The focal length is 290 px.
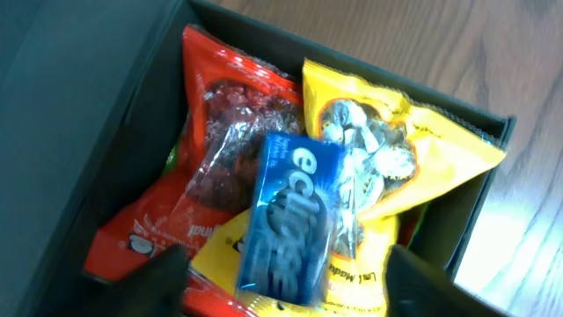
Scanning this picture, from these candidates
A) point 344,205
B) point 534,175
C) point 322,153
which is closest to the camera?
point 322,153

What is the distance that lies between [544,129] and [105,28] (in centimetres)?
33.3

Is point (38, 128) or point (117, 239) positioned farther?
point (38, 128)

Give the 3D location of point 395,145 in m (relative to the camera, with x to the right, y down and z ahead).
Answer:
(0.058, -0.007, 0.147)

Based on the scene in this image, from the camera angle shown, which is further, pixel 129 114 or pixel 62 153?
pixel 62 153

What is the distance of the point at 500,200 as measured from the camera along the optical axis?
0.680 feet

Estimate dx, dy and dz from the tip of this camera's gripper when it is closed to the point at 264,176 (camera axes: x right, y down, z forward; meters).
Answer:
(-0.008, -0.025, 0.039)

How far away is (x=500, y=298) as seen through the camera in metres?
0.202

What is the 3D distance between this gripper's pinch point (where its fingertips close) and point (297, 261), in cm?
3.9

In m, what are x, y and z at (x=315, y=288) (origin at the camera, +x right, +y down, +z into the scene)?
(0.014, 0.059, 0.129)

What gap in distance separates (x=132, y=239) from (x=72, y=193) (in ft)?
0.129

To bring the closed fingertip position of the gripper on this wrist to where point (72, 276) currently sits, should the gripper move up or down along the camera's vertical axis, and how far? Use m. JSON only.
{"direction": "down", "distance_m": 0.033}

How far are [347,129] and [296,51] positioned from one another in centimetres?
5.2

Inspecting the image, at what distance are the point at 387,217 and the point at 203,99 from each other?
122mm

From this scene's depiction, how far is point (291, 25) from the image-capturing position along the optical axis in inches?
9.11

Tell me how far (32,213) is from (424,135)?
9.22 inches

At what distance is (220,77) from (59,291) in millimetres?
148

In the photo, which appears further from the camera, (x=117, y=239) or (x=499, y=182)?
(x=499, y=182)

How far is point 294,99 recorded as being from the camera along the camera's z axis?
0.173 metres

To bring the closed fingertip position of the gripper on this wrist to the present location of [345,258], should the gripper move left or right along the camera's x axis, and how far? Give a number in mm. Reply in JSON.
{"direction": "right", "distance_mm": 32}

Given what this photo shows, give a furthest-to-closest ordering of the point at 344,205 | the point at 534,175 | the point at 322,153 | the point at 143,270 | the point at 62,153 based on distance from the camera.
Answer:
1. the point at 534,175
2. the point at 62,153
3. the point at 344,205
4. the point at 322,153
5. the point at 143,270

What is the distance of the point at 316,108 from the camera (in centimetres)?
15.8

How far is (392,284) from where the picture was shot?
0.285 ft

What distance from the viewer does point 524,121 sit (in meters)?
0.211

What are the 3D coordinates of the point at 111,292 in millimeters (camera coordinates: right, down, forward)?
(-37, 29, 61)

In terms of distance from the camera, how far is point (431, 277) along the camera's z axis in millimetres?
69

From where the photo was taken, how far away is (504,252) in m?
0.204
